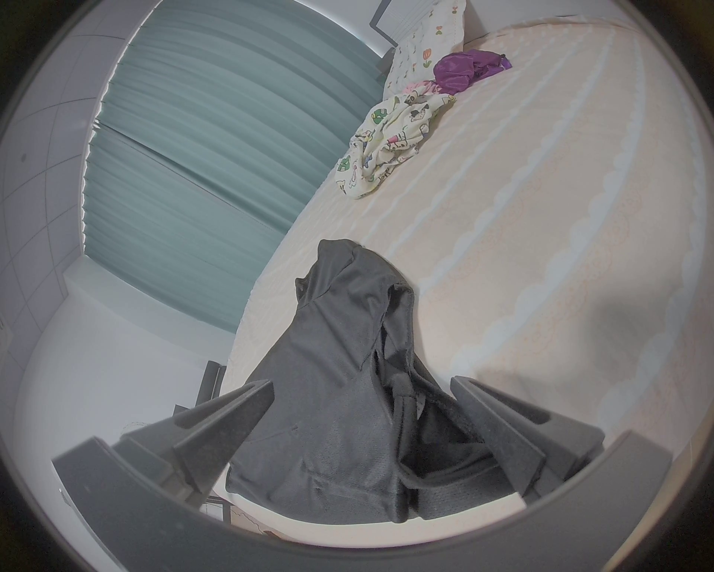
For the spot at pixel (283, 418) versus the spot at pixel (398, 115), the deeper object is the spot at pixel (398, 115).
For the spot at pixel (420, 232) versus the spot at pixel (275, 329), the deeper object is the spot at pixel (275, 329).
For the spot at pixel (461, 366) versus the spot at pixel (191, 323), the deeper object is the spot at pixel (191, 323).
The segment joining the spot at pixel (420, 232) and the spot at pixel (275, 329) has a length of four hundred twenty millimetres.
From the lens, the spot at pixel (211, 240) is about one thousand five hundred millimetres away.
The straight-line distance between the spot at pixel (191, 323) and the spot at pixel (461, 366) is two thousand eight hundred sixty-seven millimetres.
